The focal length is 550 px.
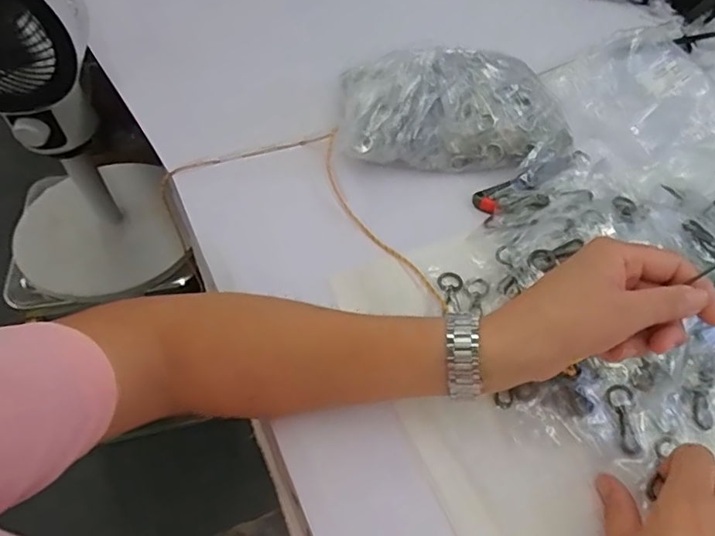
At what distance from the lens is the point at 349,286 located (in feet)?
1.667

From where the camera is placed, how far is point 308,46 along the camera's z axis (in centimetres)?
128.1

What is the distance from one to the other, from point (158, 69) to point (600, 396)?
3.670ft

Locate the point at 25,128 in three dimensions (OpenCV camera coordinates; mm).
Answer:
(-395, -169, 694)

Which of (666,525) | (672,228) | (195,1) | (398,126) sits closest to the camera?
(666,525)

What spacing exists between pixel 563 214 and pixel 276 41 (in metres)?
0.932

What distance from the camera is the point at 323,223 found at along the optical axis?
0.535 meters

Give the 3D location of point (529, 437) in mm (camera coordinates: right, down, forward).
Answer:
(129, 125, 400)

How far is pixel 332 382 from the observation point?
37.0cm

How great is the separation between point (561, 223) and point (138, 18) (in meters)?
0.955

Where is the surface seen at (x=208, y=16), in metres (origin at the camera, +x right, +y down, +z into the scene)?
(-0.305, -0.525, 1.167)

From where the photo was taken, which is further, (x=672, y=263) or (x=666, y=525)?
(x=672, y=263)

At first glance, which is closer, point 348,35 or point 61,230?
point 61,230

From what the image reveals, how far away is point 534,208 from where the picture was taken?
1.689 ft

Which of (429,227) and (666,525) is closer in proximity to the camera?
(666,525)

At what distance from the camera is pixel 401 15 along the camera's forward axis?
1.245 m

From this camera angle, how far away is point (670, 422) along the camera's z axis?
40.5 cm

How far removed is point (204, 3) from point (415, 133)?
79.3 centimetres

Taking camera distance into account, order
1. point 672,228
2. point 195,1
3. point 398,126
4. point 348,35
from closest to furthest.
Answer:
point 672,228 → point 398,126 → point 195,1 → point 348,35

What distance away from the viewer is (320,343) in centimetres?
36.0

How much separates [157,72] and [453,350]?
1.082 m

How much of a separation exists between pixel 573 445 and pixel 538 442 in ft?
0.084

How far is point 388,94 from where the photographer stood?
1.793 feet
